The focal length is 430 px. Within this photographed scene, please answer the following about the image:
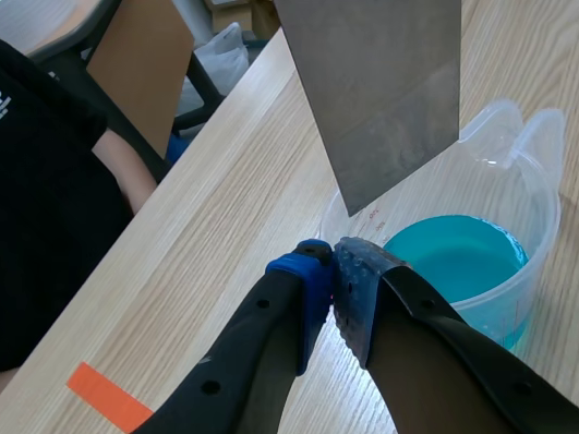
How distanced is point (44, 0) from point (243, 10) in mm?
1150

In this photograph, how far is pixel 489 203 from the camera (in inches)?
8.34

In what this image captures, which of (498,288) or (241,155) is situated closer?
(498,288)

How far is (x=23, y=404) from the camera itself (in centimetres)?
32.5

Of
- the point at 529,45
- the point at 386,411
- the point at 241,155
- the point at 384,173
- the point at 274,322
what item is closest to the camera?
the point at 274,322

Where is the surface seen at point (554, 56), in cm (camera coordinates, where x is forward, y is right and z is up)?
(32.2, 19.9, 12.1)

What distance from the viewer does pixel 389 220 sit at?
0.766 ft

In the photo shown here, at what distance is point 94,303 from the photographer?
0.36 m

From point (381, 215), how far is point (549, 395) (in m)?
0.17

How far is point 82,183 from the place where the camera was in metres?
0.57

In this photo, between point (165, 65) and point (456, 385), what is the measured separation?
143.2cm

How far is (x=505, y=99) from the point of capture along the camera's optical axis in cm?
31.8

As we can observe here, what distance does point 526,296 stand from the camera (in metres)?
0.17

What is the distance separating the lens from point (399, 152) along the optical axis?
0.406ft

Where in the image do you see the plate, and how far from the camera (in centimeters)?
(378, 69), 9.9 centimeters

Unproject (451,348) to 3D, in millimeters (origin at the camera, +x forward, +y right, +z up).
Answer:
(71, 28, -22)

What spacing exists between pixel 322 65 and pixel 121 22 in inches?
49.63

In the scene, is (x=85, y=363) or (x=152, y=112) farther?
(x=152, y=112)
